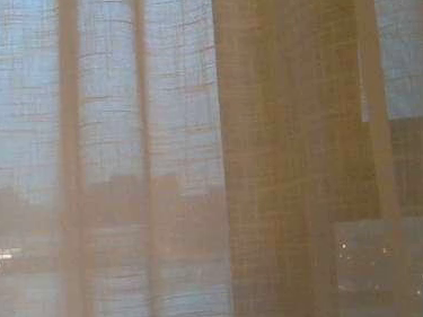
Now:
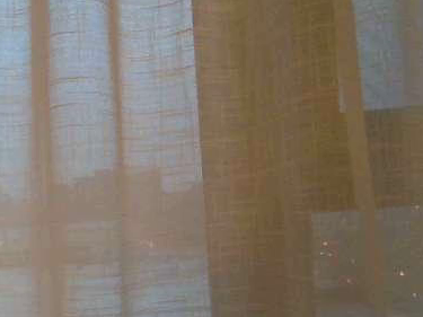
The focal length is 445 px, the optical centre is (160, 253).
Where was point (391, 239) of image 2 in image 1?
[416, 248]
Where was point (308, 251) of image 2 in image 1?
[333, 260]
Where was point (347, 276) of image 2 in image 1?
[373, 285]
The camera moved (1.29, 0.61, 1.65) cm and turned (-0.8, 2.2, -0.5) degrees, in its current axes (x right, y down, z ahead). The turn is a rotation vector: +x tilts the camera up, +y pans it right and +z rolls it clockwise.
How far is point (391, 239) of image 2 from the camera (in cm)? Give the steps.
Match in image 1: (416, 248)
Lens distortion: small
Corrected for the turn = (416, 248) rotated by (0.8, -2.2, 0.5) degrees = (394, 244)
Parallax in y = 244 - 239 = 5 px, too small to triangulate
Estimated depth ≈ 59.9 cm
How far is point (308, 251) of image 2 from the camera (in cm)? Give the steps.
Match in image 1: (333, 260)
Lens distortion: small
Corrected for the turn = (333, 260) rotated by (0.8, -2.2, 0.5) degrees = (314, 255)
Parallax in x = 314 - 308 = 6 px, too small to triangulate
Estimated depth ≈ 60.4 cm
